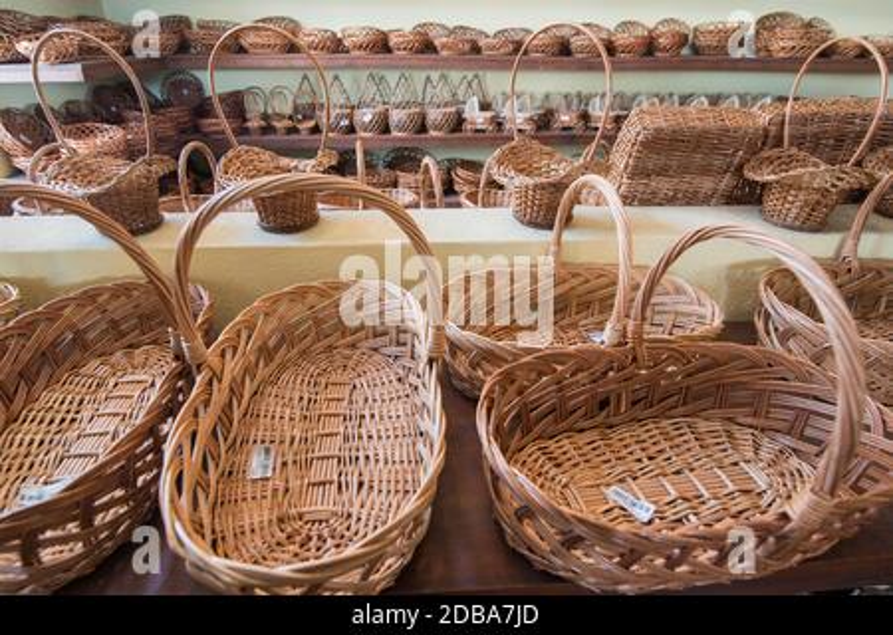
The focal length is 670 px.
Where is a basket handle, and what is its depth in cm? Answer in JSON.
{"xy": [834, 336], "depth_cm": 62.6}
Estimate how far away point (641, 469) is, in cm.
89.2
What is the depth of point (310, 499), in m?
0.83
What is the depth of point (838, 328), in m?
0.62
